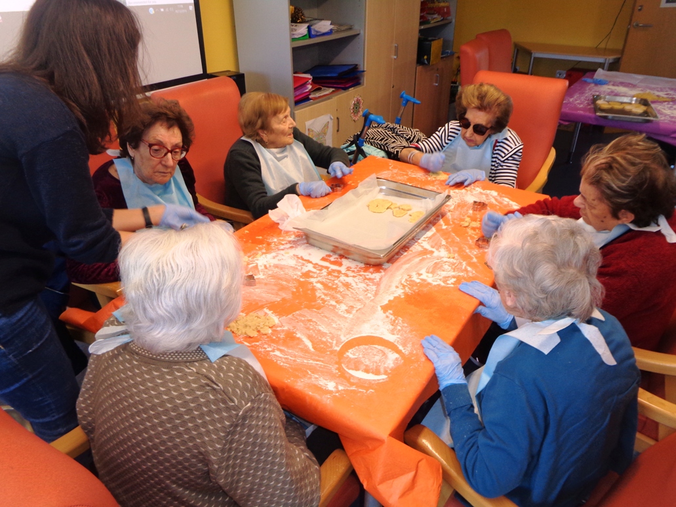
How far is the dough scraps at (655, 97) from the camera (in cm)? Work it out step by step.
Opposite edges: (637, 92), (670, 101)
Actual span: about 25.5 cm
Span in pixels = sqrt((670 - 637)^2 + (101 - 92)^2) = 34 px
Focal length: about 450 px
Depth = focal length * actual span / span in pixels = 450 * 25.5 / 34 = 337.5 cm
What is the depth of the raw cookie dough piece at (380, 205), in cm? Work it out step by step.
Opposite edges: (367, 204), (392, 205)
Actual span: about 10.5 cm
Span in pixels = sqrt((392 - 367)^2 + (205 - 204)^2) = 25 px
Depth = focal length * actual span / span in pixels = 450 * 10.5 / 25 = 189.0 cm
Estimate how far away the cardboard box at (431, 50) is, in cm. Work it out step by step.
Opposite edges: (429, 37), (429, 64)
Actual span: about 29.2 cm
Span in pixels = 64 - 37 = 27 px
Depth = focal length * actual span / span in pixels = 450 * 29.2 / 27 = 486.7 cm
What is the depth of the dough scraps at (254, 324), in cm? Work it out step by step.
Opposite edges: (229, 324), (275, 324)
Actual span: about 13.0 cm
Span in pixels = 275 - 229 = 46 px
Depth = focal length * actual span / span in pixels = 450 * 13.0 / 46 = 127.2 cm
